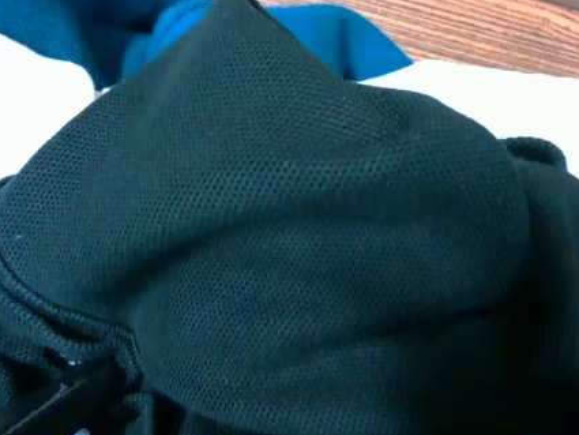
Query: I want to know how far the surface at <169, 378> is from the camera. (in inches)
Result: 3 in
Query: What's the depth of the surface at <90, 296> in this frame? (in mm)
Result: 74 mm
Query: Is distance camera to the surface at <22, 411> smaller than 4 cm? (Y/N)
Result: N
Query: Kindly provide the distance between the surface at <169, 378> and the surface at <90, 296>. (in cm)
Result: 2 cm
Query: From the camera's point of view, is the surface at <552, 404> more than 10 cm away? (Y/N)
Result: N
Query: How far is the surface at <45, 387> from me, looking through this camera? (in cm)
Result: 8 cm
